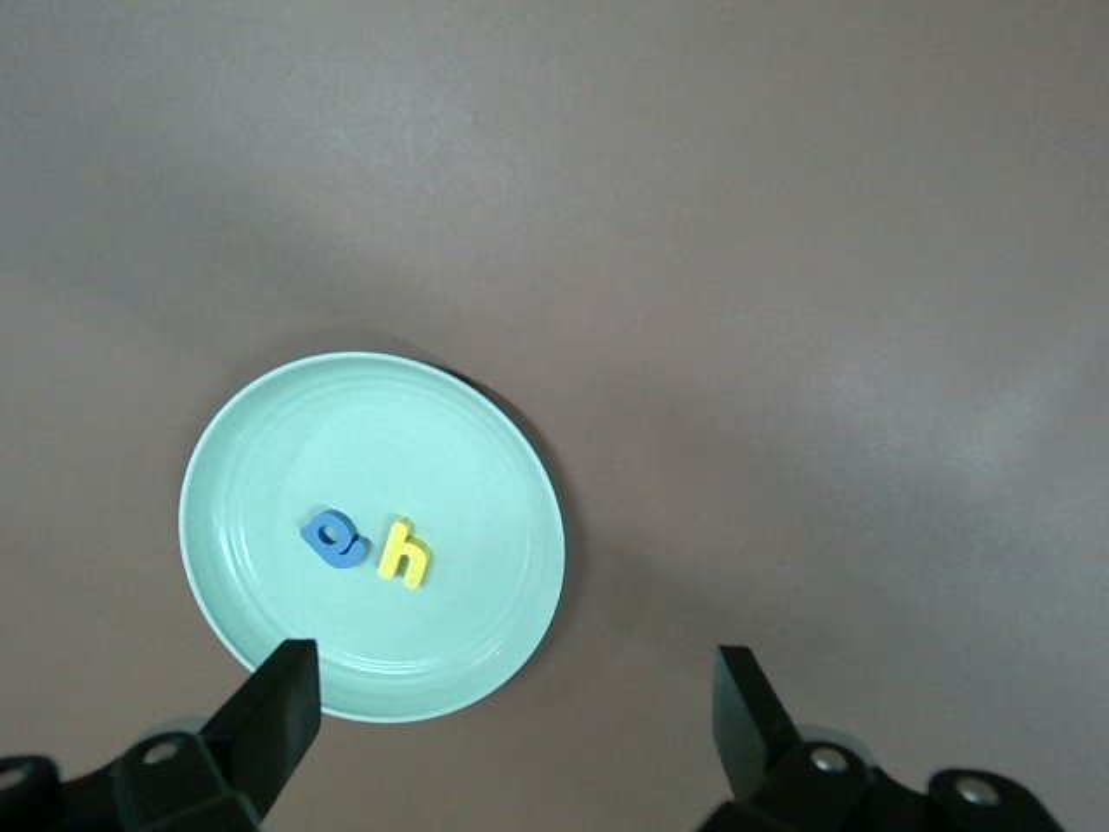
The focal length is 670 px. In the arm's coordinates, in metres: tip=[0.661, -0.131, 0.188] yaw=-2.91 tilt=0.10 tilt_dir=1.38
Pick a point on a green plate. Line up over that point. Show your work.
Green plate: pixel (505, 470)
Spot straight below the gripper: (552, 489)
Error right in the image ≈ -0.026 m
Error up in the image ≈ 0.005 m
Image right, in the arm's axes = (cos(yaw), sin(yaw)) = (cos(-2.91), sin(-2.91)) = (-0.973, -0.230)
Image up, in the arm's axes = (-sin(yaw), cos(yaw)) = (0.230, -0.973)
Move = error right × image right + error up × image up = -0.026 × (-0.973, -0.230) + 0.005 × (0.230, -0.973) = (0.026, 0.001) m
New position = tip + move = (0.661, -0.131) + (0.026, 0.001) = (0.687, -0.130) m
Distance to move = √(0.026² + 0.001²) = 0.026 m
Lined up already (within 0.02 m)? 0.026 ≥ 0.02, so no
